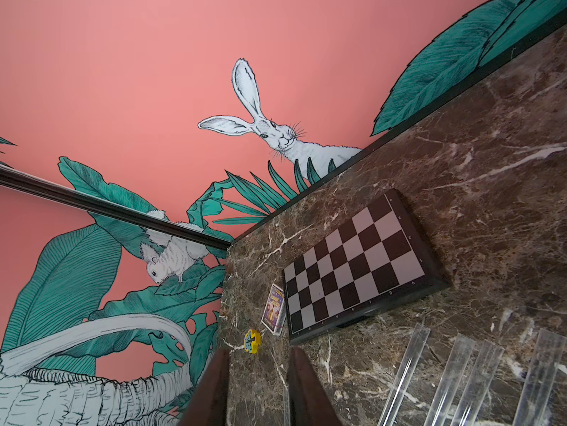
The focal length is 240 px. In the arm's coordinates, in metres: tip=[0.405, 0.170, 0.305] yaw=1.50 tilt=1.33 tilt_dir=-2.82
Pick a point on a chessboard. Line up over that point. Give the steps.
Chessboard: pixel (370, 268)
Going straight down, the gripper lands at: (533, 389)
Error right in the picture ≈ -0.103 m
Error up in the picture ≈ 0.145 m
Picture right, in the arm's axes = (cos(yaw), sin(yaw)) = (cos(1.50), sin(1.50)) = (0.071, 0.997)
Picture up, in the arm's axes = (-sin(yaw), cos(yaw)) = (-0.997, 0.071)
Move = error right × picture right + error up × picture up = -0.103 × (0.071, 0.997) + 0.145 × (-0.997, 0.071) = (-0.152, -0.092) m
New position = tip + move = (0.405, 0.170) + (-0.152, -0.092) = (0.253, 0.078) m
Length of the move = √((-0.152)² + (-0.092)²) = 0.178 m
Lined up before the move (within 0.02 m)? 0.178 ≥ 0.02, so no
